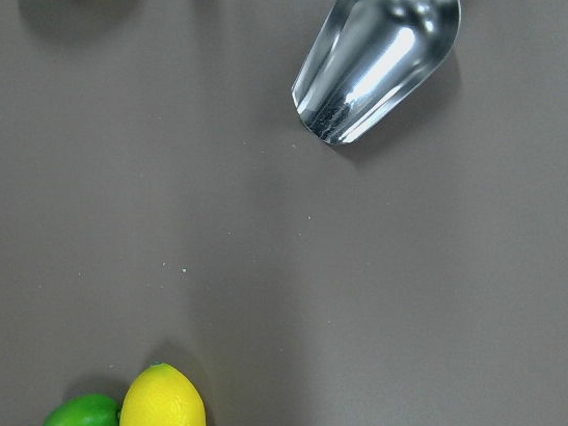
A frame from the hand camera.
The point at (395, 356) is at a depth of 15 inches.
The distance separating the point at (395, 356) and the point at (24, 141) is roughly 15 inches.
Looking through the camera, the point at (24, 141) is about 18 inches away.
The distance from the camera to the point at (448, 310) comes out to 15 inches.
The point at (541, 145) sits 15 inches from the camera.
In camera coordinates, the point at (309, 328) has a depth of 16 inches.
